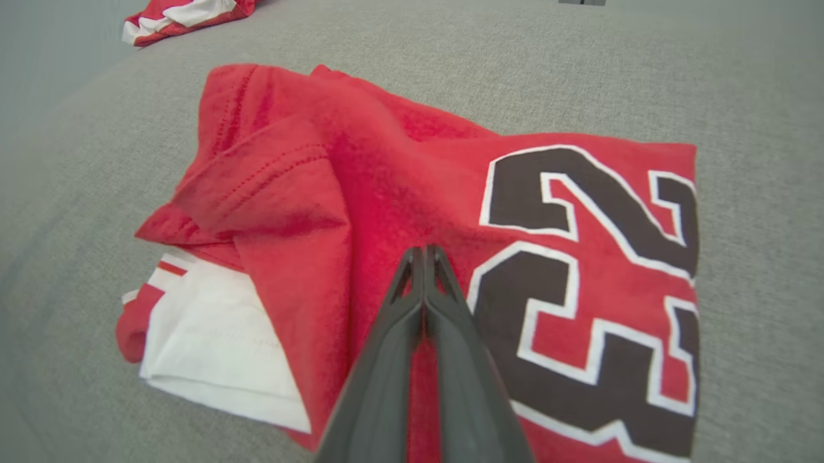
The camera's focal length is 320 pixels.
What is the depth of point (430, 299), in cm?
8.0
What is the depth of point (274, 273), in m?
0.12
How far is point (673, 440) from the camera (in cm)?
7.1
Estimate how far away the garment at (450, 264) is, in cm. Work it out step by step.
Physical span ≈ 19.2 cm
Edges: (184, 250), (694, 278)
Apparent span = √((694 − 184)² + (278 − 250)²) = 511 px
Distance from the camera = focal length × physical span / apparent span = 320 × 19.2 / 511 = 12.0 cm
